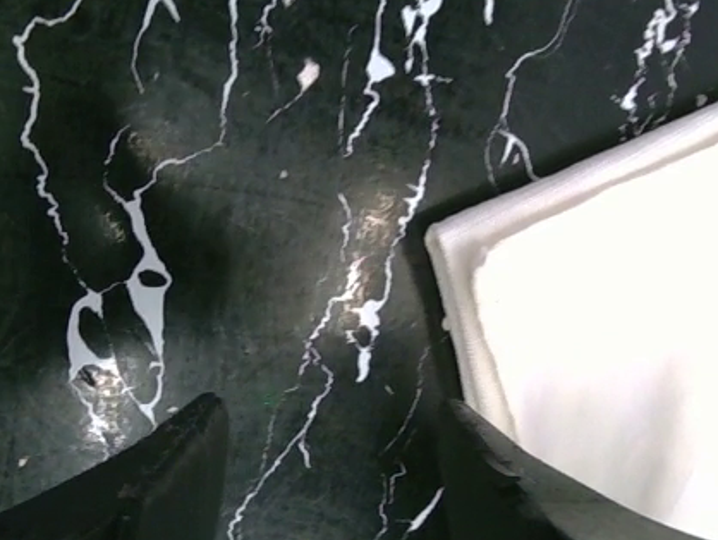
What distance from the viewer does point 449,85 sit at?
0.197 meters

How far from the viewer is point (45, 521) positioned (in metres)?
0.075

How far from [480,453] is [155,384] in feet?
0.332

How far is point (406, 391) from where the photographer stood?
8.59 inches

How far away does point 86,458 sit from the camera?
0.566 feet

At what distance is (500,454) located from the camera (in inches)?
4.21

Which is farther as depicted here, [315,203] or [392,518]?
[392,518]

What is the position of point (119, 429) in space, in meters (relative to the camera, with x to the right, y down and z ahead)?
(-0.064, 0.043, 0.175)

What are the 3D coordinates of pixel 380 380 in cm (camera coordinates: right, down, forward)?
(0.7, 3.6, 21.2)

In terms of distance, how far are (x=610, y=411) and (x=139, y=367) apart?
180 millimetres

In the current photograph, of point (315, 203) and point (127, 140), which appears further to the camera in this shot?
point (315, 203)

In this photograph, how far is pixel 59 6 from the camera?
0.480ft

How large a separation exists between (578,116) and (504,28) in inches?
1.63

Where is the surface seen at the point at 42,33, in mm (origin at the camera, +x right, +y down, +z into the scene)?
(-68, -51, 146)

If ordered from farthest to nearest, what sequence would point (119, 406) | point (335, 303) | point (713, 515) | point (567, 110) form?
1. point (713, 515)
2. point (567, 110)
3. point (335, 303)
4. point (119, 406)

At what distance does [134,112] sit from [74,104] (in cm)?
1.3

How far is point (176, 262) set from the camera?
0.172 metres

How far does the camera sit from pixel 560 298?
9.01 inches

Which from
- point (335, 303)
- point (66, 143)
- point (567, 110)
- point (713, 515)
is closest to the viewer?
point (66, 143)

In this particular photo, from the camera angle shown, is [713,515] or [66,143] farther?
[713,515]

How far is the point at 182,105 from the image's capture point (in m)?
0.164

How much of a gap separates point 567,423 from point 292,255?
0.428 feet

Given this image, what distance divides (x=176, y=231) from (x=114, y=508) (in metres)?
0.099
